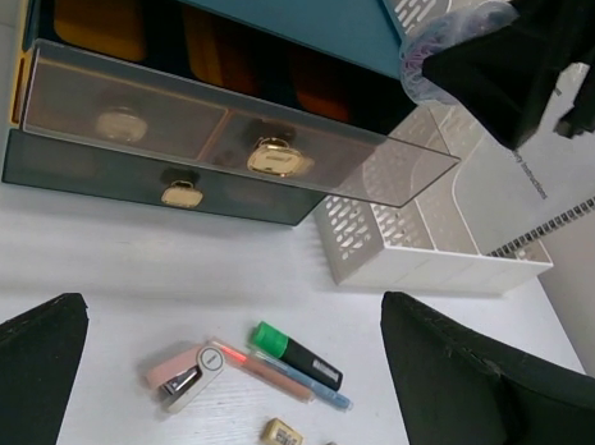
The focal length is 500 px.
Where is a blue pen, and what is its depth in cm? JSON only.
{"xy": [329, 395], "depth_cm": 50.2}
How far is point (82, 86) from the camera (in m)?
0.369
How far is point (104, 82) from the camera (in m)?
0.367
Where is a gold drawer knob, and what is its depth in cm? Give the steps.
Location: (182, 196)
Endpoints: (163, 191), (203, 197)
Span in pixels = √((203 − 163)² + (197 − 191)²) = 40 px
Physical span ≈ 4.0 cm
Distance = focal length × physical span ÷ span in pixels = 500 × 4.0 ÷ 40 = 50.0 cm
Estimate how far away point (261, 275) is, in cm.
55.2
